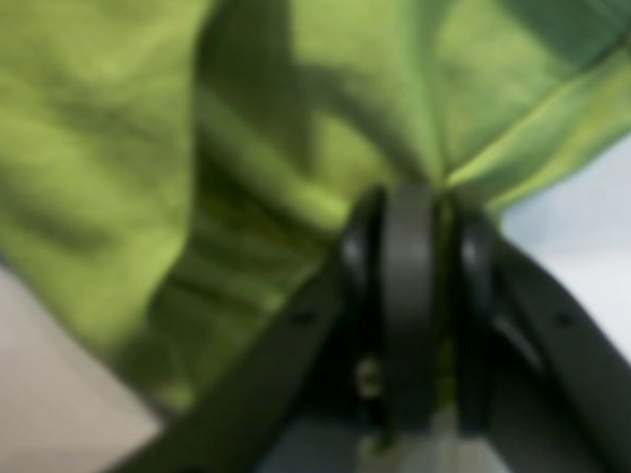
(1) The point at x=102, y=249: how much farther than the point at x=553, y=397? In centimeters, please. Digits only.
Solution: 5.5
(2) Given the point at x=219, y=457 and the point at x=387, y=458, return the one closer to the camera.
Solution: point at x=219, y=457
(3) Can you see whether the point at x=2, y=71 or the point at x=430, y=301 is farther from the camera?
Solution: point at x=2, y=71
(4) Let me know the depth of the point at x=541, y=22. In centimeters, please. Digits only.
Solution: 11.2
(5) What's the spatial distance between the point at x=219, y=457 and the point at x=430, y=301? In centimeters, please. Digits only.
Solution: 4.3
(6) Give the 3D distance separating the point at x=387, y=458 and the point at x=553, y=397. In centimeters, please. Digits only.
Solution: 6.4
